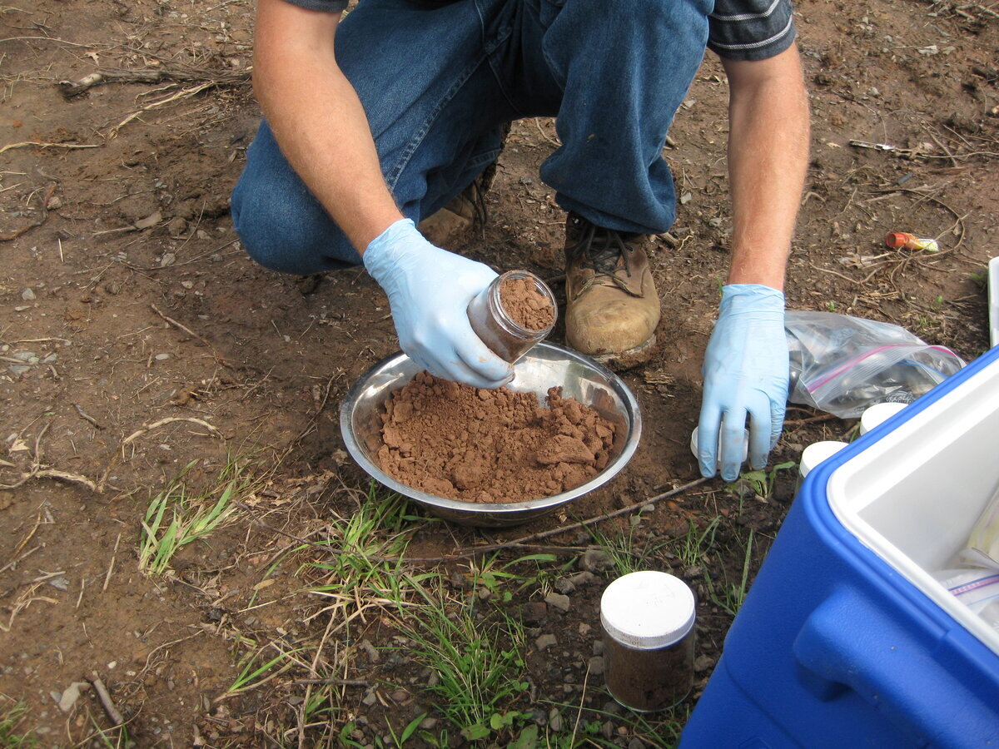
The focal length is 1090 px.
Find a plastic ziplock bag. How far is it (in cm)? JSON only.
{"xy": [860, 363], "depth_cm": 110.6}
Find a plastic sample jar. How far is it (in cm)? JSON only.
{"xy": [648, 640], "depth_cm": 81.1}
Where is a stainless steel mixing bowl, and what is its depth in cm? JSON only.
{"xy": [525, 380], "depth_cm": 109.3}
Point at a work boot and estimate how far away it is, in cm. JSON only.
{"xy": [609, 295], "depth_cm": 117.8}
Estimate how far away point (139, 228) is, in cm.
133.0
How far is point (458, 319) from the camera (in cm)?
93.7
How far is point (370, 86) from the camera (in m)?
1.110
